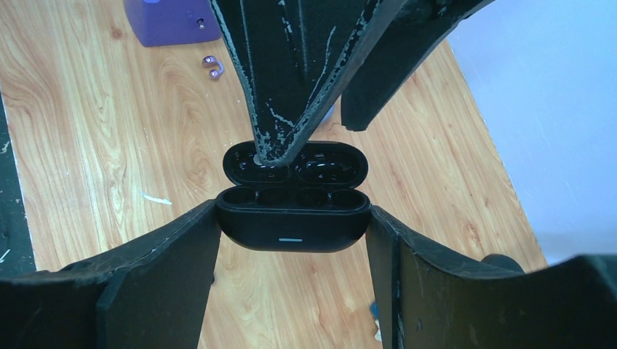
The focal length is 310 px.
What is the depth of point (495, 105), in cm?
58.1
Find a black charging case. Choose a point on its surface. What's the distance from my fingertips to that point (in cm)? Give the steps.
Where the fingertips would meet: at (292, 210), depth ≈ 14.9 cm
Black charging case: at (294, 209), depth ≈ 12.6 cm
Ahead = object depth - fingertip depth = 12.6 - 14.9 = -2.3 cm
Right of the fingertips ≈ 0.1 cm
Down from the fingertips ≈ -0.3 cm
Distance = sqrt(ahead^2 + right^2 + down^2) = sqrt((-2.3)^2 + 0.1^2 + (-0.3)^2) = 2.3 cm
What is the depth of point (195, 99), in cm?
38.8
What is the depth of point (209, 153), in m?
0.376
